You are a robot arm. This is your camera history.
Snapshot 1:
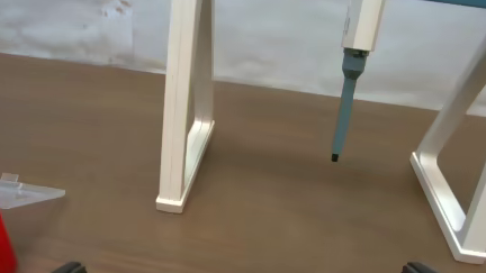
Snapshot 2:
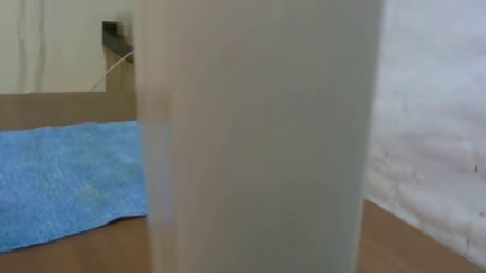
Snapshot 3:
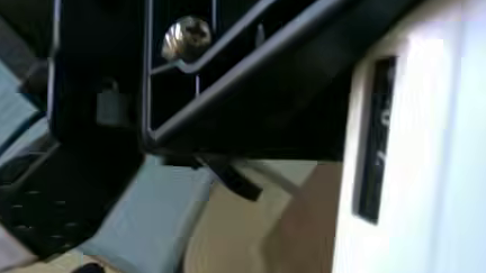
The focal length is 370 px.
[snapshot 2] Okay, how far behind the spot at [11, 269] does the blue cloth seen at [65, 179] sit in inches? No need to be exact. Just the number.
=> 6
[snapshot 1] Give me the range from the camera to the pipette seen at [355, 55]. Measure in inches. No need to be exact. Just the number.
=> 11
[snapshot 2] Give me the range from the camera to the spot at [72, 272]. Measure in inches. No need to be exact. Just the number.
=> 13
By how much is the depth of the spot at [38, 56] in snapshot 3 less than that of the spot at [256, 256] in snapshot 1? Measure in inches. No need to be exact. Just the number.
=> 5
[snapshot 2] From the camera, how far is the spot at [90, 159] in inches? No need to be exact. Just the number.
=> 21
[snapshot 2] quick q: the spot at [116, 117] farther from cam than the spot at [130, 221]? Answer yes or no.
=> yes
